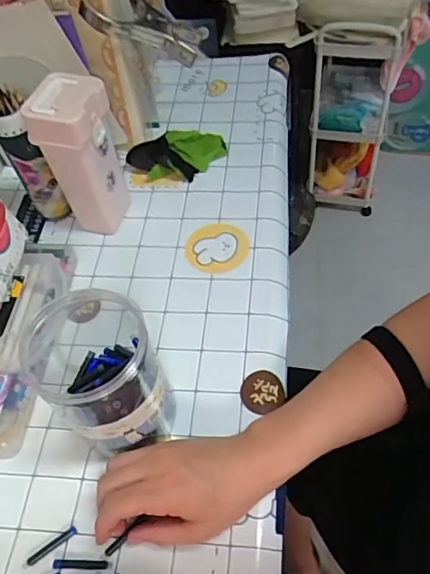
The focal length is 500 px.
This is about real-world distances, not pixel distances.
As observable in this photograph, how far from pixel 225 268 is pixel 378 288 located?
3.661ft

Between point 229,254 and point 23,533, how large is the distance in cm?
37.6

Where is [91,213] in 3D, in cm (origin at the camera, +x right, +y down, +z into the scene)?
(-15.5, -9.0, 64.5)

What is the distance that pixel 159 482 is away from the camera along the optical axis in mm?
391

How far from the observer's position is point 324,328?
1552 millimetres

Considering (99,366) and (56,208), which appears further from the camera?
(56,208)

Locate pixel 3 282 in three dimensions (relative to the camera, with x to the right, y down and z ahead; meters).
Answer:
(-0.222, -0.002, 0.535)

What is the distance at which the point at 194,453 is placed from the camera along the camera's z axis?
0.416 meters

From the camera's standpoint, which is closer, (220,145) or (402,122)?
(220,145)

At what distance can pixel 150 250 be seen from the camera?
644 millimetres

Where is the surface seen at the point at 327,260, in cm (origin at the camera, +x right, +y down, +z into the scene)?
(37.0, -8.1, 162.6)

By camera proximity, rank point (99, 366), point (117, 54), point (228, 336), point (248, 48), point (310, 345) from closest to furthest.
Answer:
point (99, 366), point (228, 336), point (117, 54), point (248, 48), point (310, 345)

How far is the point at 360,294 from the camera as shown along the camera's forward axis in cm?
159.2

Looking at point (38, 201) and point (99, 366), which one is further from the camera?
point (38, 201)

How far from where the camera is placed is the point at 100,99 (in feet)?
1.860

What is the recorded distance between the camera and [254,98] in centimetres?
81.8

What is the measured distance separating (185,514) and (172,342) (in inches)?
8.11

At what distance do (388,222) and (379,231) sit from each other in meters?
0.044

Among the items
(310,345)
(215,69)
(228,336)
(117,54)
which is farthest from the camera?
(310,345)

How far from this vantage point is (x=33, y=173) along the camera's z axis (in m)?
0.625

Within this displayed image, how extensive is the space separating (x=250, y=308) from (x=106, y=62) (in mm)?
359

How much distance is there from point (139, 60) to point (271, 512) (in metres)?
0.591

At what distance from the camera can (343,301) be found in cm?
158.4
